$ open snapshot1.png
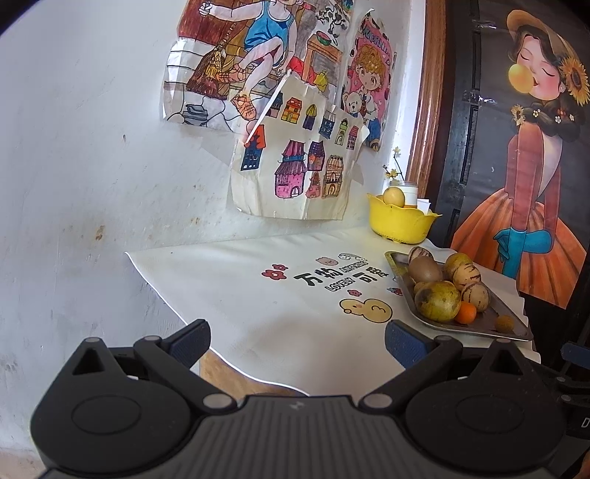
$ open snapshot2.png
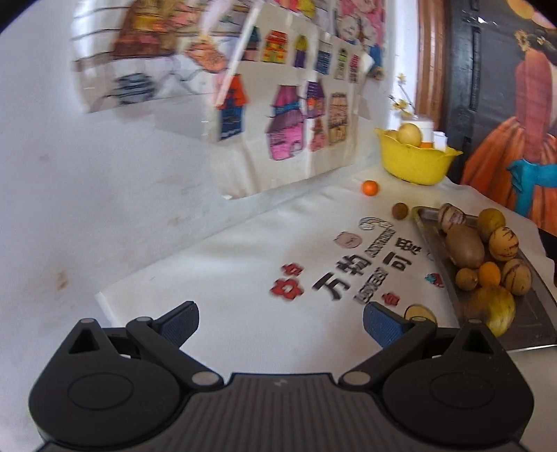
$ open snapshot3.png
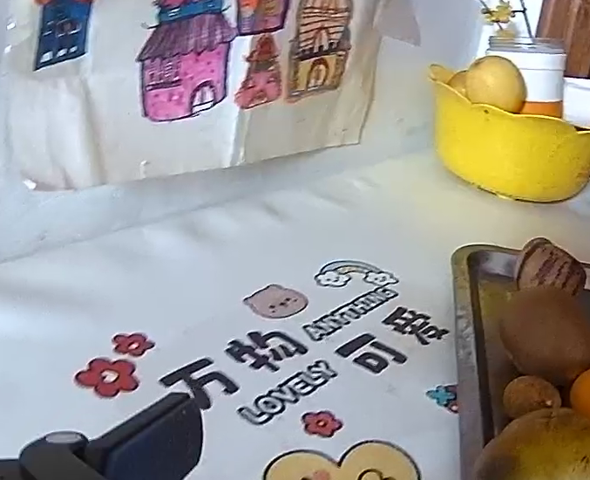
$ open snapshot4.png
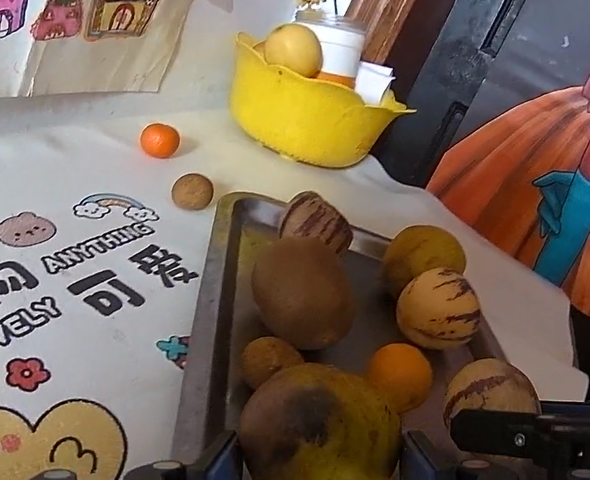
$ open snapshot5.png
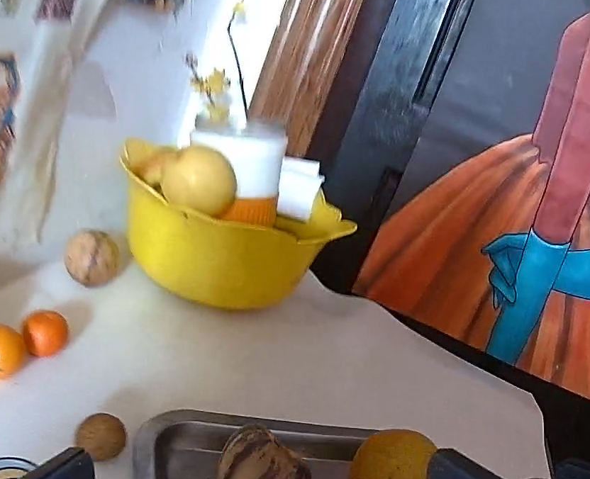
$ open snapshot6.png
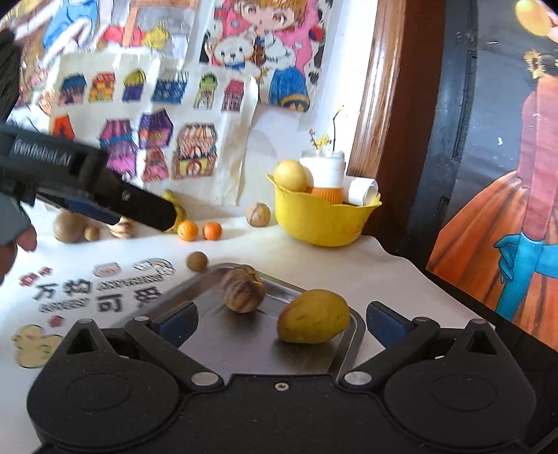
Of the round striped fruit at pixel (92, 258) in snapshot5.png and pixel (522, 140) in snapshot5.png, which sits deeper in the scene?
pixel (522, 140) in snapshot5.png

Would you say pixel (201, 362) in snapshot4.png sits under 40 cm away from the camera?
Yep

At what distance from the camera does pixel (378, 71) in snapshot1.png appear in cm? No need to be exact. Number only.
60

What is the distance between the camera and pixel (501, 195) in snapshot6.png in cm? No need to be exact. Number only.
45

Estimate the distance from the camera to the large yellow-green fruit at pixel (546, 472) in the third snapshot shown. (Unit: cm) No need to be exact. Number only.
21

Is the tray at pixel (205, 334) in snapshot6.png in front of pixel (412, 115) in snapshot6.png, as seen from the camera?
Yep

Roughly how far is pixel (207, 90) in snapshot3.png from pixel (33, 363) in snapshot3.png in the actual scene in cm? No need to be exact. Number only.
24

